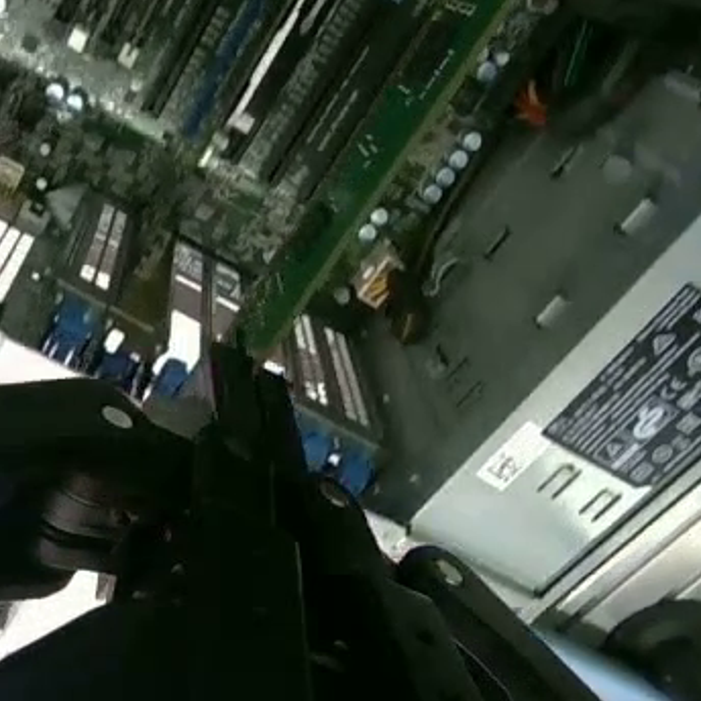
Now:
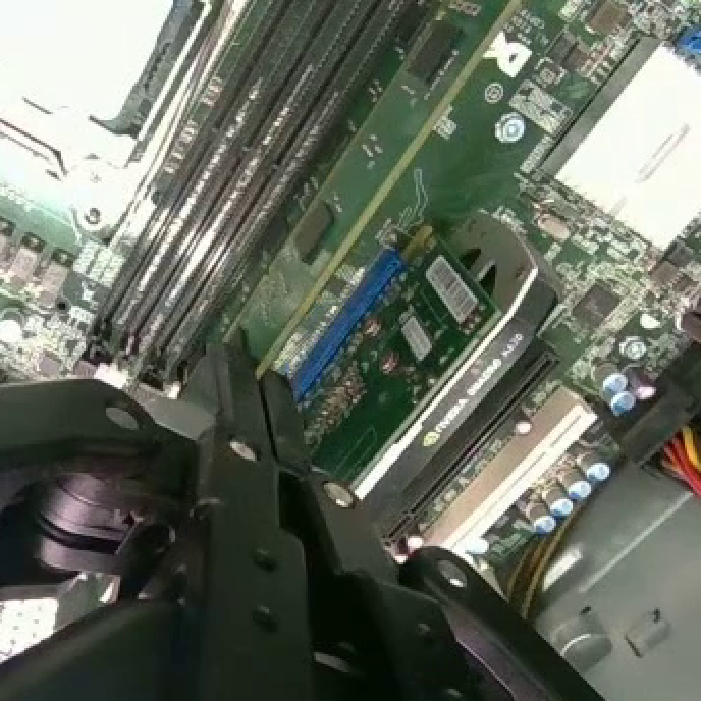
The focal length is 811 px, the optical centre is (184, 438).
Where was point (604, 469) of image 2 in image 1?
[476, 138]
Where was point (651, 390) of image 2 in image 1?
[507, 56]
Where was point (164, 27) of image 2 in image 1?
out of view
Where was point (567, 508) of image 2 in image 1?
[449, 178]
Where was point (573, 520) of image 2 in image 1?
[454, 200]
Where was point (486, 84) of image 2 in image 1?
out of view
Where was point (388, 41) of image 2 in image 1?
out of view
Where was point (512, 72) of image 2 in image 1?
out of view
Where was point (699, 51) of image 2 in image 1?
out of view
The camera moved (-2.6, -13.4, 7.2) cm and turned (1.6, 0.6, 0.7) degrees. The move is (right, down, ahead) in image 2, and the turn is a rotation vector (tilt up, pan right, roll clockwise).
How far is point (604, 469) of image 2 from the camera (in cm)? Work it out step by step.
In image 1: (476, 138)
Lens distortion: small
With the camera's turn undone = (476, 138) rotated by (-1.6, -0.6, -0.7) degrees = (460, 161)
Shift in y = 161 - 469 = -308 px
Pixels from centre = 161 - 438 = -277 px
Depth = (focal length * move down - pixels from centre * move ahead) / shift = (811 * (-13.4) - (-277) * 7.2) / (-308) = (-10867.4 - (-1994.4)) / (-308) = -8873 / (-308) = 28.8 cm
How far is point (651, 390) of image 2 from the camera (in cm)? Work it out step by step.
In image 1: (507, 56)
Lens distortion: small
With the camera's turn undone = (507, 56) rotated by (-1.6, -0.6, -0.7) degrees = (489, 81)
Shift in y = 81 - 390 = -309 px
Pixels from centre = 81 - 438 = -357 px
Depth = (focal length * move down - pixels from centre * move ahead) / shift = (811 * (-13.4) - (-357) * 7.2) / (-309) = (-10867.4 - (-2570.4)) / (-309) = -8297 / (-309) = 26.9 cm
